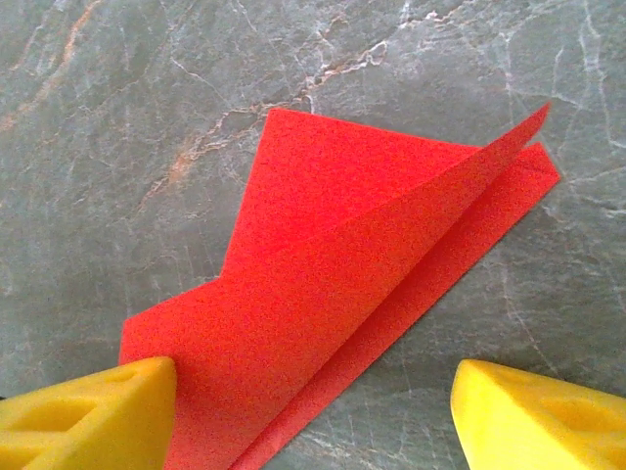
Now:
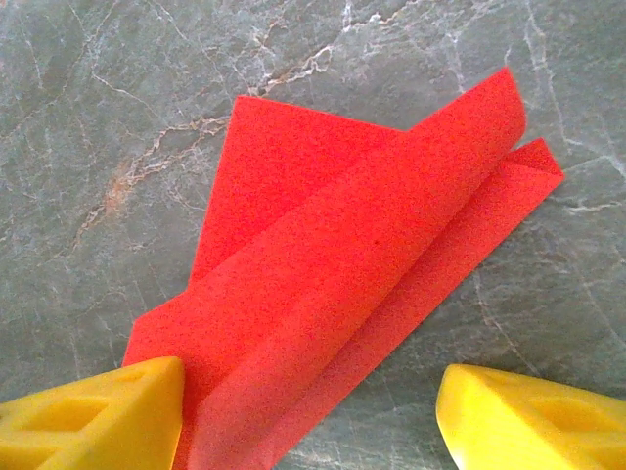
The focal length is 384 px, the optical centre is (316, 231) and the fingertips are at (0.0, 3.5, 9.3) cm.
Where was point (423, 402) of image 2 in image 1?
[438, 388]
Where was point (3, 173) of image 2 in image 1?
[87, 142]
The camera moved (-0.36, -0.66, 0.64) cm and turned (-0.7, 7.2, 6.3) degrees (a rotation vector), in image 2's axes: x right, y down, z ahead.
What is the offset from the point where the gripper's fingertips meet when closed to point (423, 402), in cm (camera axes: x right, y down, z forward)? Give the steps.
Match in image 1: (438, 388)
Lens distortion: small
Corrected for the turn = (438, 388) rotated by (0.7, -7.2, -6.3) degrees = (402, 366)
Parallax in y = 366 − 402 = -36 px
Pixels from centre = 366 − 231 = 135 px
Depth = (focal length × move down − pixels from centre × move ahead) ÷ parallax = (384 × (-0.66) − 135 × 0.64) ÷ (-36) = (-253.44 − 86.4) ÷ (-36) = -339.84 ÷ (-36) = 9.4 cm
Right of the camera = (x − centre x) × depth ÷ focal length = (423 − 316) × 9.4 ÷ 384 = 2.6 cm
Down from the camera = (y − centre y) × depth ÷ focal length = (402 − 231) × 9.4 ÷ 384 = 4.2 cm
From the fingertips = (right, down, depth) − fingertips = (2.6, 4.2, 9.4) − (0.0, 3.5, 9.3) = (2.6, 0.7, 0.1) cm
Between the fingers? maybe
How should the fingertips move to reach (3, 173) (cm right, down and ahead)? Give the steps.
Match in image 1: (87, 142)
Lens distortion: small
Corrected for the turn = (87, 142) rotated by (0.7, -7.2, -6.3) degrees = (5, 160)
Parallax in y = 160 − 173 = -13 px
Pixels from centre = 160 − 231 = -71 px
Depth = (focal length × move down − pixels from centre × move ahead) ÷ parallax = (384 × (-0.66) − (-71) × 0.64) ÷ (-13) = (-253.44 − (-45.44)) ÷ (-13) = -208 ÷ (-13) = 16.0 cm
Right of the camera ≈ -13.2 cm
Down from the camera ≈ -2.4 cm
From the fingertips = (right, down, depth) − fingertips = (-13.2, -2.4, 16.0) − (0.0, 3.5, 9.3) = (-13.2, -5.9, 6.7) cm
Between the fingers? no
